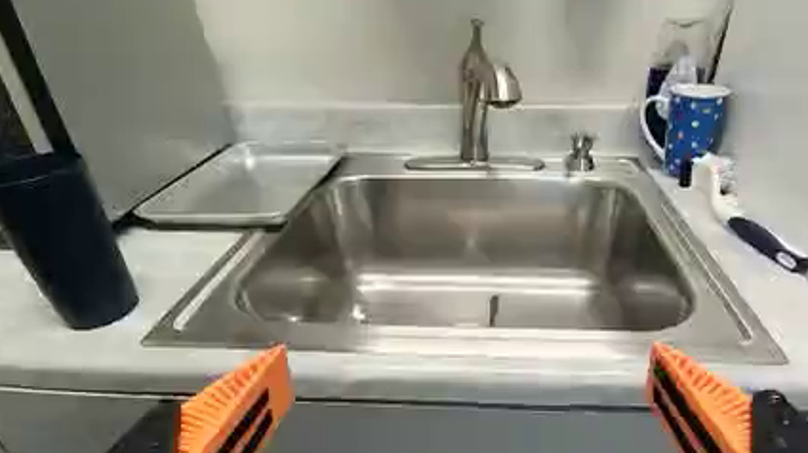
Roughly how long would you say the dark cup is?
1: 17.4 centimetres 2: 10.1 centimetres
1
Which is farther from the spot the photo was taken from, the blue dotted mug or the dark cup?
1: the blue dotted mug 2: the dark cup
1
